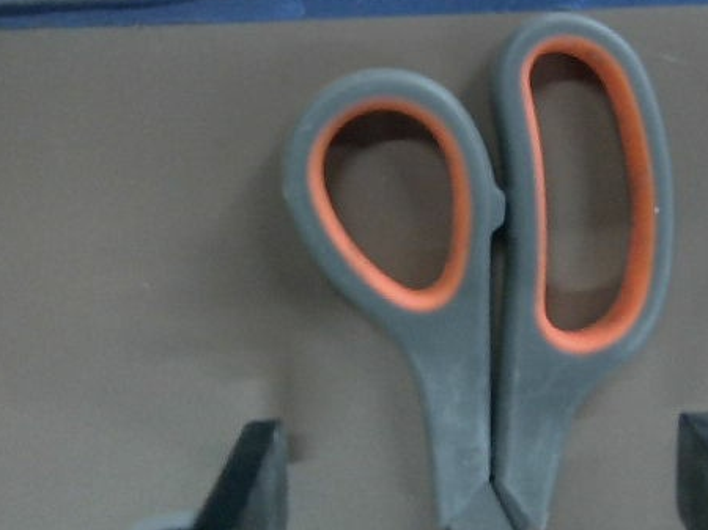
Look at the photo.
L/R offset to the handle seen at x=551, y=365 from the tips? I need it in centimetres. right 1.4
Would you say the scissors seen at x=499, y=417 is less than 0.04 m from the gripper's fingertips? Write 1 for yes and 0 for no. 1
